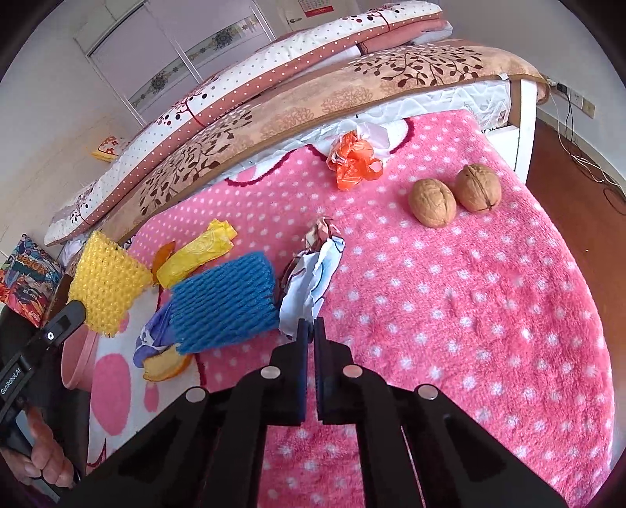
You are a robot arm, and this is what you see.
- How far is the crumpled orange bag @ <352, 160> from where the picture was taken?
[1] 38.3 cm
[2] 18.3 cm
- 2
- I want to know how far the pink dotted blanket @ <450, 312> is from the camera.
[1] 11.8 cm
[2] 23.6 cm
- 1
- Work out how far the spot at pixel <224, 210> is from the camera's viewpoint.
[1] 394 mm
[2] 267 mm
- 2
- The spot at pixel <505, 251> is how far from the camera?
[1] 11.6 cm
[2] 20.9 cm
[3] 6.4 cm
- 1
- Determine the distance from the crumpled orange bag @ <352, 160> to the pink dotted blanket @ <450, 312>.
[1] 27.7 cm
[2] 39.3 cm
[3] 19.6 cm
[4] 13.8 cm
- 4
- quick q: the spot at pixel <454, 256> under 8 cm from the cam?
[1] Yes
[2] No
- 2
